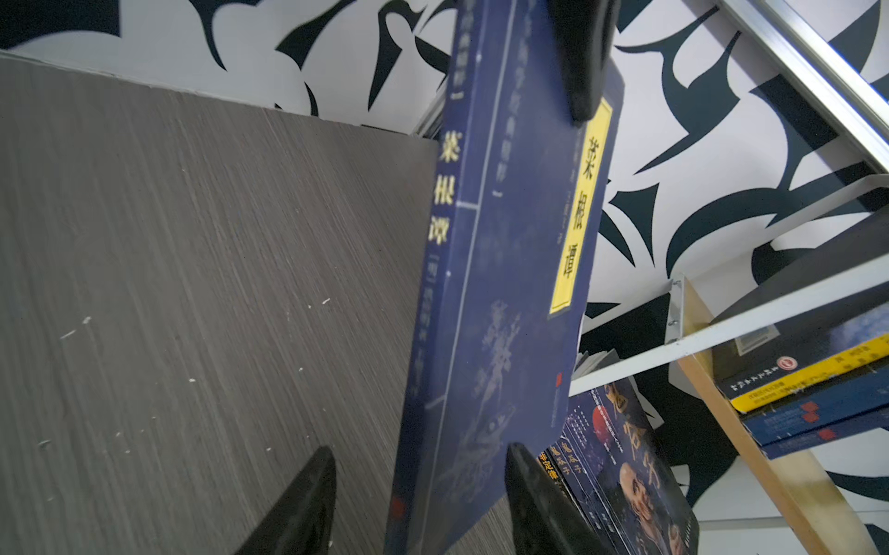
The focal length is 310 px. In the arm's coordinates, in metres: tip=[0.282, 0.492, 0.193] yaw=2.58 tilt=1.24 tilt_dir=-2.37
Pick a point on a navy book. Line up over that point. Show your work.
Navy book: at (516, 183)
Where the gripper would land: (420, 458)
Error right in the picture ≈ -0.008 m (measured parallel to the ground, though from here the point appears right of the landing spot)
Error up in the picture ≈ 0.054 m
Picture right, in the arm's axes = (cos(yaw), sin(yaw)) = (cos(2.58), sin(2.58)) = (-0.846, 0.533)
Picture up, in the arm's axes = (-sin(yaw), cos(yaw)) = (-0.533, -0.846)
Move = error right × picture right + error up × picture up = -0.008 × (-0.846, 0.533) + 0.054 × (-0.533, -0.846) = (-0.022, -0.050) m
Goal = tip + move = (0.282, 0.492) + (-0.022, -0.050) = (0.260, 0.442) m
Length of the move = √((-0.022)² + (-0.050)²) = 0.055 m
Lined up already (within 0.02 m)? 0.055 ≥ 0.02, so no
